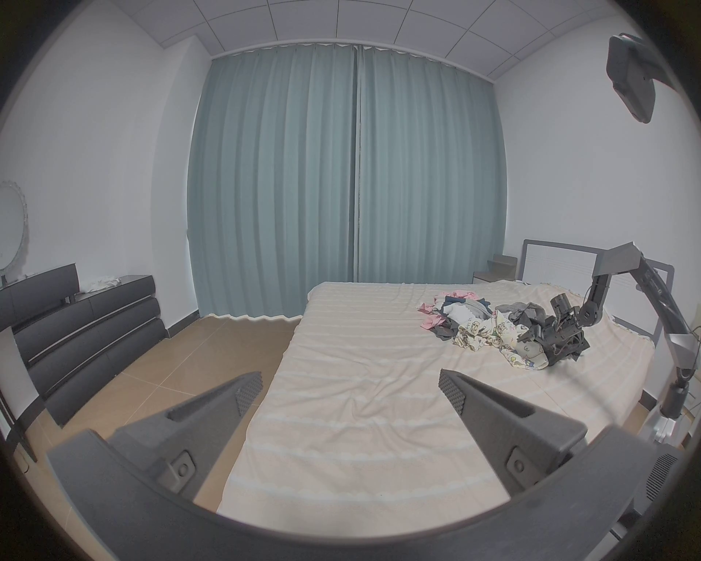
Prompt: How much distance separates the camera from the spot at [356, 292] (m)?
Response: approximately 1.25 m

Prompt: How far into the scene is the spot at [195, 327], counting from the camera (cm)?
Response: approximately 149 cm

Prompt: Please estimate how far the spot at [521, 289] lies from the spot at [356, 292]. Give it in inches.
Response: approximately 52 in

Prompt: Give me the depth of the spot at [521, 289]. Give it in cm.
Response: approximately 117 cm

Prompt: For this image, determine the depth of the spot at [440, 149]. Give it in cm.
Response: approximately 151 cm

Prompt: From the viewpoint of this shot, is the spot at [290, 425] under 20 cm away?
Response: no

